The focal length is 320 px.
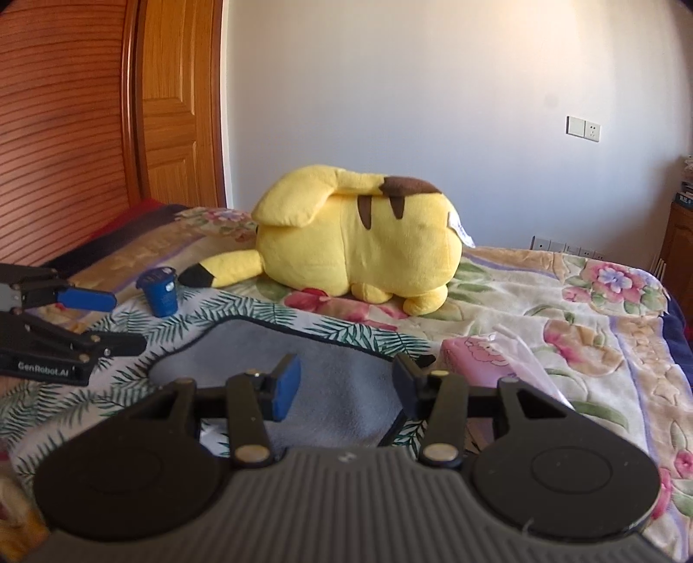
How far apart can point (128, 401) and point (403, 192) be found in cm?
51.1

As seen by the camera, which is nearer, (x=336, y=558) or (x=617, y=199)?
(x=336, y=558)

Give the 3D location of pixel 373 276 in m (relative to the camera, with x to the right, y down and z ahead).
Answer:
(0.042, -0.013, 0.544)

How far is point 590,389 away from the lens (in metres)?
0.346

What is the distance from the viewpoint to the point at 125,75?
60.7cm

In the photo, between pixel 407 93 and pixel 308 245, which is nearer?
pixel 308 245

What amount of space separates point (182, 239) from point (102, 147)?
15.51 inches

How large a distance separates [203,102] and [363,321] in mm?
1698

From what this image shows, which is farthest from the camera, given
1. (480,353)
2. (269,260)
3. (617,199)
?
(617,199)

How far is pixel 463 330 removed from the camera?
19.22 inches

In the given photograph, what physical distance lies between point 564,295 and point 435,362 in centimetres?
40.2

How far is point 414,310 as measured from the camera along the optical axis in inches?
21.44

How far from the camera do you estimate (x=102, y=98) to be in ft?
1.905

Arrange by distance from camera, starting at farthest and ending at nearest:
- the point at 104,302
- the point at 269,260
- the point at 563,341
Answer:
the point at 269,260 > the point at 563,341 > the point at 104,302

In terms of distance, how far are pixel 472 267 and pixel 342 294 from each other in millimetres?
307

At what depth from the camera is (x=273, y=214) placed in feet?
1.737

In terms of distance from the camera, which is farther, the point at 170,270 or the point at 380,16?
the point at 380,16

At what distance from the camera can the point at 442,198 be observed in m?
0.527

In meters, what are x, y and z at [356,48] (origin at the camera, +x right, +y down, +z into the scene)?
(0.038, -1.147, 1.254)

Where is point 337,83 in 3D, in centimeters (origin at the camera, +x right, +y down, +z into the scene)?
(-5.8, -100.1, 137.3)

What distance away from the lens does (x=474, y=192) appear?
137.7cm

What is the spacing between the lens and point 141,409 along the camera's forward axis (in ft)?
0.229

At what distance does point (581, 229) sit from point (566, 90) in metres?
0.659
